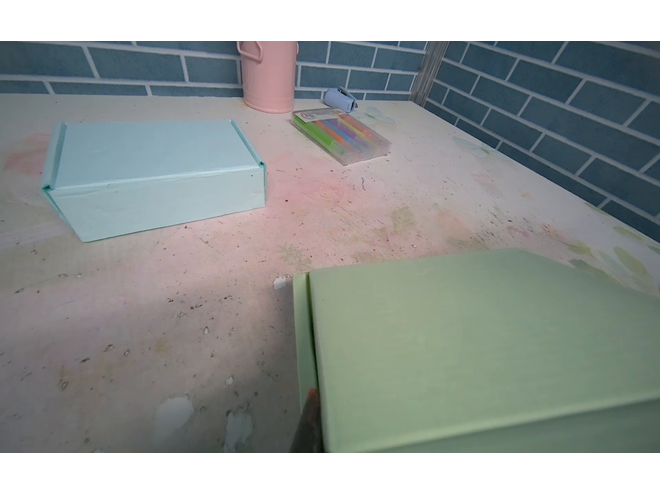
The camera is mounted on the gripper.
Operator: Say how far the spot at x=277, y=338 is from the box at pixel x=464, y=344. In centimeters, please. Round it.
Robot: Just about 11 centimeters.
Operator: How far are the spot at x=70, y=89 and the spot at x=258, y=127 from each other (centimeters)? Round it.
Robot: Around 29 centimeters, point to point.
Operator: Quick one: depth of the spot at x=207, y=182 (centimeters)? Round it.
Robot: About 20 centimeters from the camera.
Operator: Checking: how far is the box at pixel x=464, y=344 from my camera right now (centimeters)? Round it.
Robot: About 9 centimeters.
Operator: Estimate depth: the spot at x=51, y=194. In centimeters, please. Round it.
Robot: I'd say 16 centimeters.
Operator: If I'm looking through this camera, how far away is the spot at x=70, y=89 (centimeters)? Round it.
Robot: Roughly 36 centimeters.
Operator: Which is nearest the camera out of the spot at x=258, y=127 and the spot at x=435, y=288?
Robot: Should be the spot at x=435, y=288.
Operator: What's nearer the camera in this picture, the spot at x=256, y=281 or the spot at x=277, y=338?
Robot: Looks like the spot at x=277, y=338.
